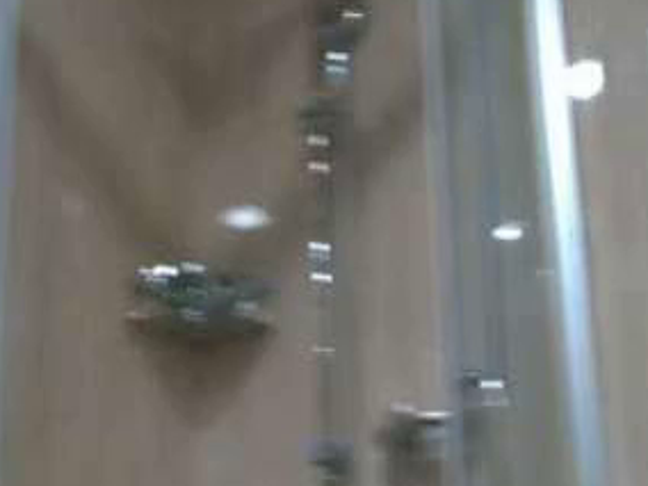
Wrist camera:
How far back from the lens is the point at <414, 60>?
5.0 ft.
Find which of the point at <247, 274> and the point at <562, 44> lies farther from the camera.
The point at <247, 274>.
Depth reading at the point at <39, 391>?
4.4 ft.
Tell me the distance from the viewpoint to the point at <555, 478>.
3.9 ft.
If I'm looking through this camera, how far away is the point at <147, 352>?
5.3 ft.
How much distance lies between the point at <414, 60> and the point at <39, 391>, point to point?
2.8 ft.
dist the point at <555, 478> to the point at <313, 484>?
1.7 ft.
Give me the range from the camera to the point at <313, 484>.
4.9 ft.
